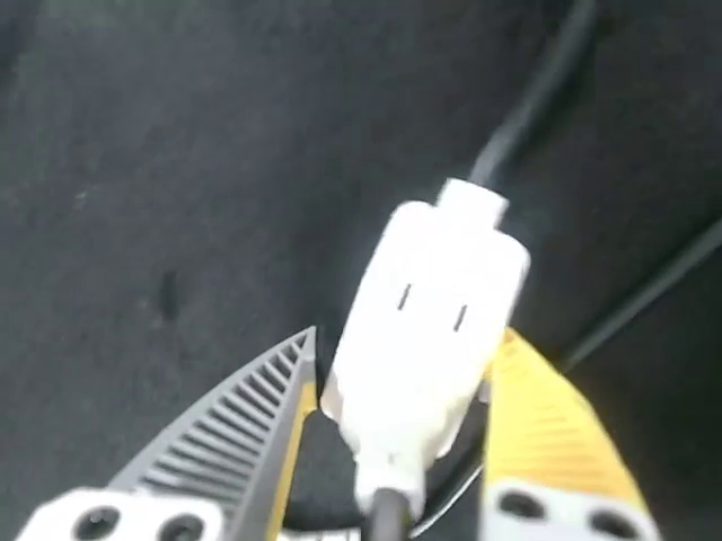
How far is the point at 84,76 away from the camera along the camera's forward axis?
0.405 feet

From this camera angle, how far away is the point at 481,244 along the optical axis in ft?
0.337

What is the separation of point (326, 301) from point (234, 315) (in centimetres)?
2.4

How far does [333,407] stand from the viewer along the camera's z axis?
106 millimetres

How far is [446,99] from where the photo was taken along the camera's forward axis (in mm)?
115

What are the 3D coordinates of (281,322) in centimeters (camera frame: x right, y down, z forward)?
(-1.7, 1.5, 12.7)

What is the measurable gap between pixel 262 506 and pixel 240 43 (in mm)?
97

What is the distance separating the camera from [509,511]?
0.243ft

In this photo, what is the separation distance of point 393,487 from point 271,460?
2.1 centimetres

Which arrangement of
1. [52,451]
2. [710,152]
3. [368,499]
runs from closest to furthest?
[368,499] → [710,152] → [52,451]

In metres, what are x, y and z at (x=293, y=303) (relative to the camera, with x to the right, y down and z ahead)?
(-0.014, 0.010, 0.126)

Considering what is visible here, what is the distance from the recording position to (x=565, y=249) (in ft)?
0.385

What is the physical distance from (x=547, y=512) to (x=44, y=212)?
12.8cm

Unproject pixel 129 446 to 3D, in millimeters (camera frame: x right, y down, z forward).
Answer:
(-59, 49, 137)

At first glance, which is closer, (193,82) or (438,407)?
(438,407)

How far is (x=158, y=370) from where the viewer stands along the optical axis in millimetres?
133

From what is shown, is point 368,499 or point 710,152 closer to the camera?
point 368,499

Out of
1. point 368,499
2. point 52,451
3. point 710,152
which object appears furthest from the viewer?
point 52,451

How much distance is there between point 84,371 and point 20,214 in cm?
4.3

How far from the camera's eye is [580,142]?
113 mm

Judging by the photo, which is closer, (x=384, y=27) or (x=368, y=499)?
(x=368, y=499)

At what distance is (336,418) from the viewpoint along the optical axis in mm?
104

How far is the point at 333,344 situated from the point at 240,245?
3.3 cm
